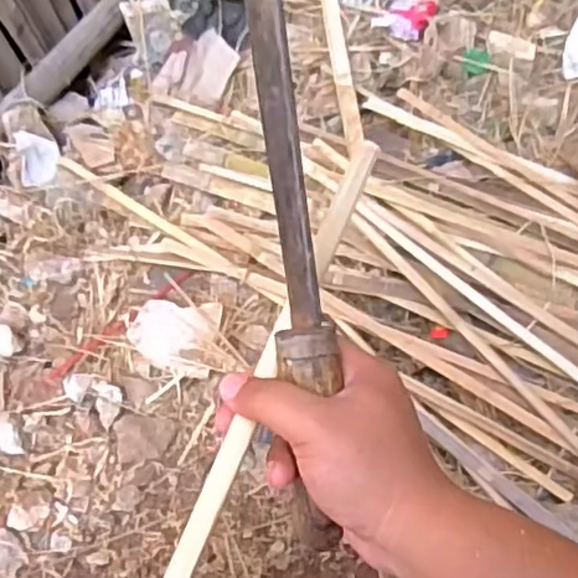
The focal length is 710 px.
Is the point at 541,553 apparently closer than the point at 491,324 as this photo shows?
Yes

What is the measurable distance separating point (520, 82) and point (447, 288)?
38.1cm

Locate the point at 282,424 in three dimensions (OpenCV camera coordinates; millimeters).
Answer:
(-2, 64, 325)

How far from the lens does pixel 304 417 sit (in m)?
0.322

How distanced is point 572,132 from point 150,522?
758mm

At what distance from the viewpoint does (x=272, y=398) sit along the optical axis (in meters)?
0.334

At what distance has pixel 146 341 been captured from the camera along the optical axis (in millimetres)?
906

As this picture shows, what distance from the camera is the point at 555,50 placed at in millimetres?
1071

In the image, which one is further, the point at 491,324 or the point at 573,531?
the point at 491,324

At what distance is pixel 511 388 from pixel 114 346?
1.585 ft

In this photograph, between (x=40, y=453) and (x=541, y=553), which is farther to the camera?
(x=40, y=453)

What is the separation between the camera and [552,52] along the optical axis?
106.9 centimetres

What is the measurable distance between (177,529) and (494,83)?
74.0 centimetres

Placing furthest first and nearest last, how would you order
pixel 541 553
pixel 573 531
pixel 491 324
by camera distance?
pixel 491 324 → pixel 573 531 → pixel 541 553

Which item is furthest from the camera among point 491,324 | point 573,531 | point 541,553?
point 491,324

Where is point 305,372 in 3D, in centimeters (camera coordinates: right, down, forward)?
(0.9, 4.2, 34.5)

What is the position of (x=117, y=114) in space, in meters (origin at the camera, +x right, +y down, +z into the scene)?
(-0.240, -0.239, 1.138)

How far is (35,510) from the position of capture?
826 millimetres

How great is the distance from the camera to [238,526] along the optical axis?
2.576ft

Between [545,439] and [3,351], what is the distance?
2.116 feet

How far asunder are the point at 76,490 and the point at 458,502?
2.091 ft

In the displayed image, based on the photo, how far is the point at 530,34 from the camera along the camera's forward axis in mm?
1103

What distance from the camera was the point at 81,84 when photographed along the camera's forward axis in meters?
1.199
